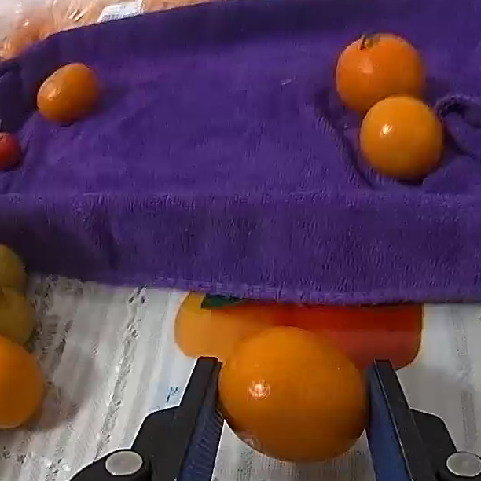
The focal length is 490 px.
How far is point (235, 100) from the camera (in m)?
0.258
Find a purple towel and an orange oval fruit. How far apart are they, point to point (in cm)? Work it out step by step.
Purple towel: pixel (216, 170), depth ≈ 21.6 cm
Orange oval fruit: pixel (291, 394), depth ≈ 9.9 cm
Gap across the image ≈ 7.4 cm
Depth gap = 21.6 − 9.9 = 11.7 cm
Distance = √(gap across the image² + depth gap²) = √(7.4² + 11.7²) = 13.8 cm
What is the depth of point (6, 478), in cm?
12.9
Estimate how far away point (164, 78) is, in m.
0.298
